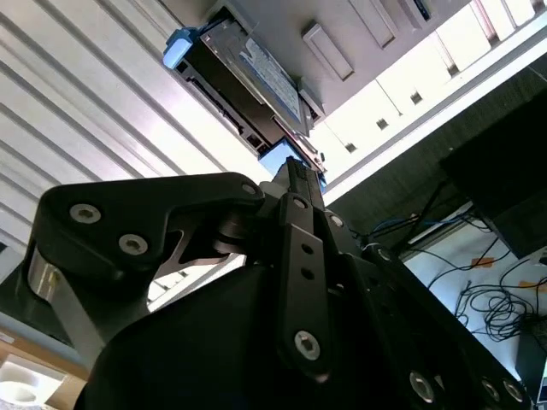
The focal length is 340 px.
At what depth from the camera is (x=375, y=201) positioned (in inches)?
53.14

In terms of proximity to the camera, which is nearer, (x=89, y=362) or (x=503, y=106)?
(x=89, y=362)

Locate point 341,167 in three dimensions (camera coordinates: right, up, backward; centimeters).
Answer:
(7.6, 3.9, -37.5)

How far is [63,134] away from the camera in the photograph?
357 mm

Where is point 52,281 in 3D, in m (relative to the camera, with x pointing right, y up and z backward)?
(-0.050, -0.018, -0.077)

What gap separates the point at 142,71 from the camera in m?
0.322

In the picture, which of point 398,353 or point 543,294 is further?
point 543,294

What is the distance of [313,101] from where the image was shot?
0.971 feet

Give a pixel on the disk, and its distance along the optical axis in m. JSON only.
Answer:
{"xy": [247, 73], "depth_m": 0.189}

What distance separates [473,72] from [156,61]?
11.79 inches

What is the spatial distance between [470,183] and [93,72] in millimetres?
1133

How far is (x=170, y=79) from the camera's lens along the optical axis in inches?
12.82

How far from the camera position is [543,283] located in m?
1.410

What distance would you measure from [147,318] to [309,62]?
0.951 feet

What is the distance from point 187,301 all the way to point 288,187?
78mm

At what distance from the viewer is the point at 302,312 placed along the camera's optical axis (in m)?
0.072

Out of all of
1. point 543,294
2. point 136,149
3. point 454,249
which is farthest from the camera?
point 543,294

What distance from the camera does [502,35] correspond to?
0.980 ft
